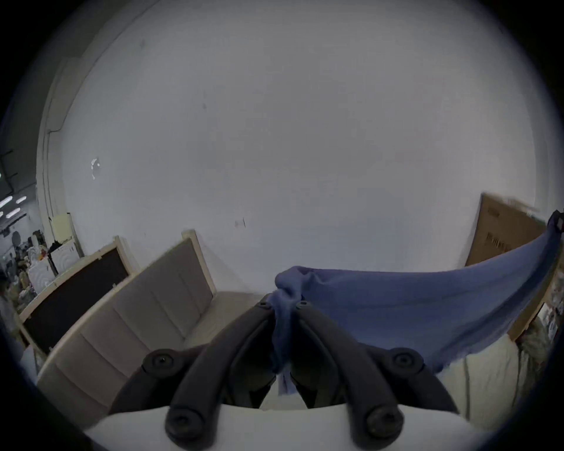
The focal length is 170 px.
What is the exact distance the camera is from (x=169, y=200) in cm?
72.2

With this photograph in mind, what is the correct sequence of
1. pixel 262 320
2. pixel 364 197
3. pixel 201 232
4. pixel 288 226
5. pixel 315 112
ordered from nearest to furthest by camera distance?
pixel 262 320 < pixel 315 112 < pixel 364 197 < pixel 288 226 < pixel 201 232

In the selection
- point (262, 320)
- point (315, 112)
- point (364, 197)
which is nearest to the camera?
point (262, 320)

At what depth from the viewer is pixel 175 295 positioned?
566 mm

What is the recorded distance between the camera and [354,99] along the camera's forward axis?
0.45m

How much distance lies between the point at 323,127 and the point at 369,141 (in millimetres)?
175

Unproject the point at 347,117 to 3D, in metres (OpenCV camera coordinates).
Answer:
(0.233, -0.387, 0.482)

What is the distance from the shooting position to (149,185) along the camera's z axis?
717mm

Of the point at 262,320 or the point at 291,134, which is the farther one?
the point at 291,134

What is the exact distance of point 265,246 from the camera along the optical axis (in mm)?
718

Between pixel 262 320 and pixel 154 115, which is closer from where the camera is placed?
pixel 262 320

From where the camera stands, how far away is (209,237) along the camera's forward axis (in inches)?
29.60

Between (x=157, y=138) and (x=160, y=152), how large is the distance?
0.273 ft

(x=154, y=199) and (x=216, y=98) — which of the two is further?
(x=154, y=199)

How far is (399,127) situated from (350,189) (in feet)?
1.06

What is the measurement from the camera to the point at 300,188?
606 millimetres

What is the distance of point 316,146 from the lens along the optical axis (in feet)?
1.78

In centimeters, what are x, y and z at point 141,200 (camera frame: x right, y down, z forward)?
(-84.3, -15.6, 76.3)

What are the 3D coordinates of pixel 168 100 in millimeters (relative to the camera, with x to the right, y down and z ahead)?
(-561, -624, 539)

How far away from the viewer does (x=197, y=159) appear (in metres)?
0.63

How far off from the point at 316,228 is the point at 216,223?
0.44 meters

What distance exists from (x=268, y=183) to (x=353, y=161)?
32.7 centimetres

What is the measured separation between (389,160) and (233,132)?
0.61m
